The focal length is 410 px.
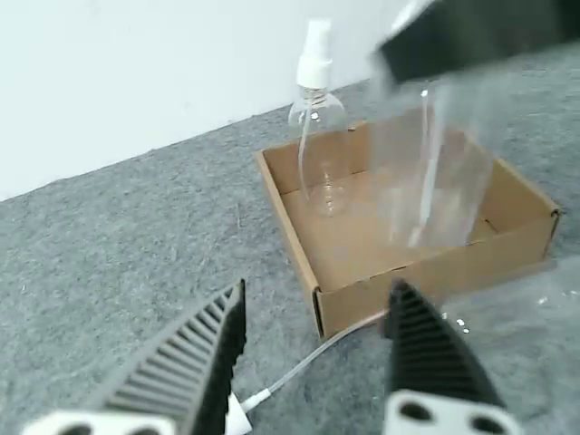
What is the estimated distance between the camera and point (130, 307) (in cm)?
27.8

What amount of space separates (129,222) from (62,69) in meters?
0.180

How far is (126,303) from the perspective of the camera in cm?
28.1

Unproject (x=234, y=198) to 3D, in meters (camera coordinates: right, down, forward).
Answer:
(-0.045, -0.019, 0.332)

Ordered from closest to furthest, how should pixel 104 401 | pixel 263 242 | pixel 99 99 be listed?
pixel 104 401 < pixel 263 242 < pixel 99 99

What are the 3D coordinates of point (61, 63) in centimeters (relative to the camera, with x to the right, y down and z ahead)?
(-21.8, -15.1, 39.1)

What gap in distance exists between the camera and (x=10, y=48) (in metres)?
0.370

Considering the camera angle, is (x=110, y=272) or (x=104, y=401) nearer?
(x=104, y=401)

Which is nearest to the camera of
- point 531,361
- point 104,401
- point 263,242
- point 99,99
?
point 104,401

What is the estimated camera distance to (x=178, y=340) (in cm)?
9.6

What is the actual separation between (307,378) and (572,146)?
0.258m

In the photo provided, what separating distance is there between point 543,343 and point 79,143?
44.8 cm

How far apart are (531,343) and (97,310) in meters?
0.267

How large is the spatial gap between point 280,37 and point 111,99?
0.188 meters

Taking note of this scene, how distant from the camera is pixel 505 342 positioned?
0.715 feet

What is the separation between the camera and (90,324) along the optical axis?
27.5cm

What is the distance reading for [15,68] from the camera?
1.250ft

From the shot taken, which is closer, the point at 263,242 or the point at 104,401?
the point at 104,401

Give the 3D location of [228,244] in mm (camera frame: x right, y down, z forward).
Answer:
(-45, 16, 300)

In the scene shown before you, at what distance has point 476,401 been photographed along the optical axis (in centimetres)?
7.7

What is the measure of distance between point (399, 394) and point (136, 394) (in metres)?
0.051

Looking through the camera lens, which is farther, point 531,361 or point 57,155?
point 57,155

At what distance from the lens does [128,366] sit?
8.8cm
